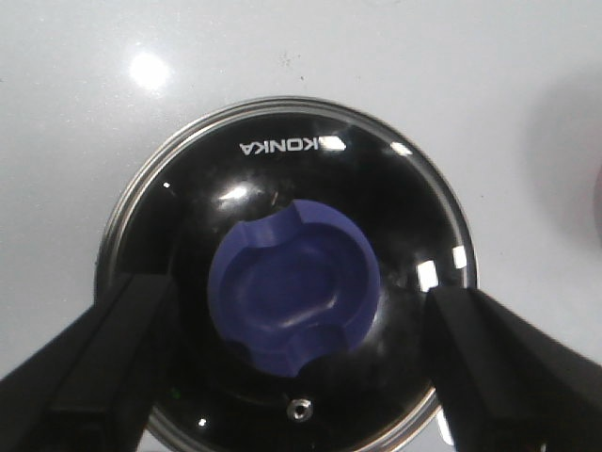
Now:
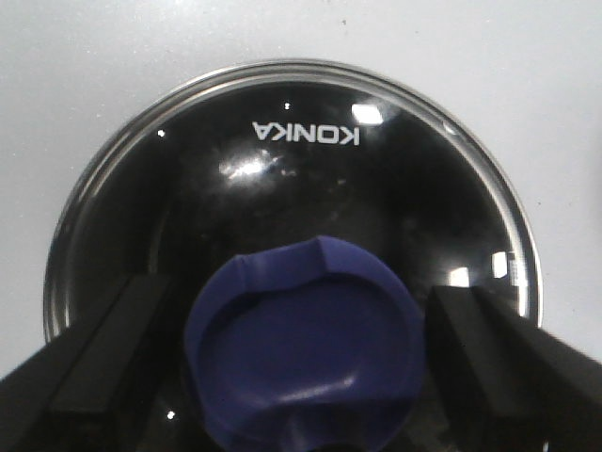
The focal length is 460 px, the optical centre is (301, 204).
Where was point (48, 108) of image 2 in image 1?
[72, 176]
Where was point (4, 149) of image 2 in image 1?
[38, 214]
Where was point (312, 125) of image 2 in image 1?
[283, 140]
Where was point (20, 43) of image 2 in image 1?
[46, 128]
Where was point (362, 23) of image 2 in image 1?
[315, 76]
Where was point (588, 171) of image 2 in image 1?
[516, 165]
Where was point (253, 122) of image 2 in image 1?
[239, 144]
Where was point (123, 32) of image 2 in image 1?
[128, 109]
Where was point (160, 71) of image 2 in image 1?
[160, 134]
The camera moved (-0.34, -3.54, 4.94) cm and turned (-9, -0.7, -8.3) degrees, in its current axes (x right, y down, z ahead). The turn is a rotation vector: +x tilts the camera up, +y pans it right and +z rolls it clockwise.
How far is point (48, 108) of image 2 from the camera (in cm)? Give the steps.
In image 1: (72, 176)
Lens distortion: small
Without the rotation = (72, 176) rotated by (9, 0.7, 8.3) degrees = (85, 69)
Shift in y = 69 - 108 = -39 px
Pixels from centre = 69 - 204 = -135 px
Depth = (focal length * move down - pixels from centre * move ahead) / shift = (460 * (-3.54) - (-135) * 4.94) / (-39) = (-1628.4 - (-666.9)) / (-39) = -961.5 / (-39) = 24.7 cm
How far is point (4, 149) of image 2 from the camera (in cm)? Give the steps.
In image 1: (38, 214)
Lens distortion: small
Without the rotation = (38, 214) rotated by (9, 0.7, 8.3) degrees = (48, 104)
Shift in y = 104 - 149 = -45 px
Pixels from centre = 104 - 204 = -100 px
Depth = (focal length * move down - pixels from centre * move ahead) / shift = (460 * (-3.54) - (-100) * 4.94) / (-45) = (-1628.4 - (-494)) / (-45) = -1134.4 / (-45) = 25.2 cm
